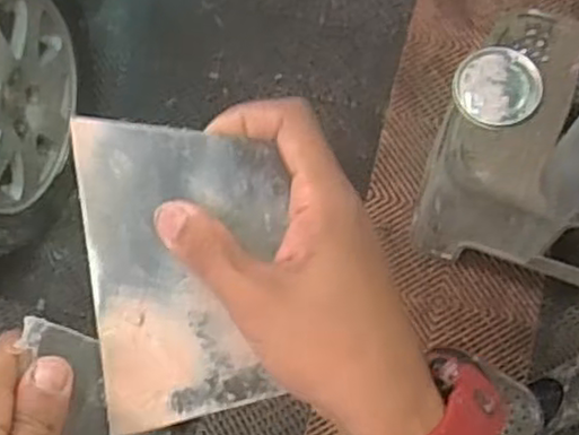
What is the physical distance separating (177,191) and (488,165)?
41.33 inches

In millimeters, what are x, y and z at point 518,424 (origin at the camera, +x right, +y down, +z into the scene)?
(410, 367, 1302)

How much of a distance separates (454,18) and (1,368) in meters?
1.654

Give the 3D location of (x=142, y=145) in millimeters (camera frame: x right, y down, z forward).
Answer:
(-65, -31, 351)

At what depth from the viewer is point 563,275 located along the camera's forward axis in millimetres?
1409

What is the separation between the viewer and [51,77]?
1579 millimetres

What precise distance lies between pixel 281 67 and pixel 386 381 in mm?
1476

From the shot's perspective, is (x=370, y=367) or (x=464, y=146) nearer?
(x=370, y=367)

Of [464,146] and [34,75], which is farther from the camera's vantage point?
[34,75]

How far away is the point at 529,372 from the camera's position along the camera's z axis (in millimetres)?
1451

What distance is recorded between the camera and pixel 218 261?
1.073 feet

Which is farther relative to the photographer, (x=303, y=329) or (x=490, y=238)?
(x=490, y=238)

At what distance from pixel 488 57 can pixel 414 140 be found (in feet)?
1.082

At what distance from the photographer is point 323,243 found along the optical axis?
0.319m

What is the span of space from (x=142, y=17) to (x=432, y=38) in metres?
0.664

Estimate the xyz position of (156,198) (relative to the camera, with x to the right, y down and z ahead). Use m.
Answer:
(-0.060, -0.007, 0.352)

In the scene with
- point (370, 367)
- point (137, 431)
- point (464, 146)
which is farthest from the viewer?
point (464, 146)

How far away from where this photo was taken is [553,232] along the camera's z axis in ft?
4.384

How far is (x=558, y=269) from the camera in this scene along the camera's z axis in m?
1.417

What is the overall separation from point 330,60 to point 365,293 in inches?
57.57

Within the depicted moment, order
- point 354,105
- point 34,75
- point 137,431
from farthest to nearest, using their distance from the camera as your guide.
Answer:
point 354,105 > point 34,75 > point 137,431

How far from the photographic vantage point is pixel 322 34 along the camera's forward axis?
1.774 m

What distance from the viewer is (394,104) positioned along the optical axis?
170.6 centimetres
